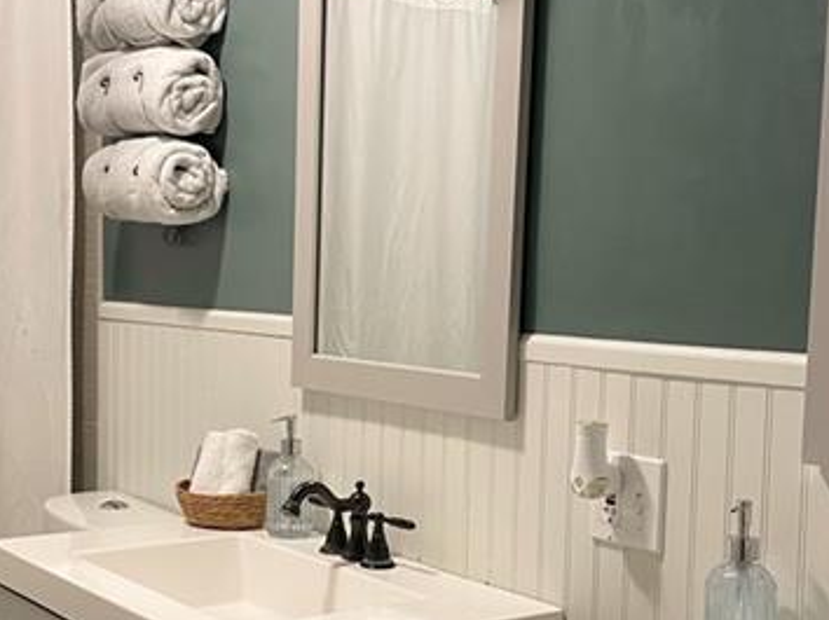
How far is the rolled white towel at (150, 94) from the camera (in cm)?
251.0
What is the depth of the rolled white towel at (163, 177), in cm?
251.6
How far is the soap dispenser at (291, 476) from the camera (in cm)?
228.9
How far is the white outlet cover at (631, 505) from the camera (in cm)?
173.8
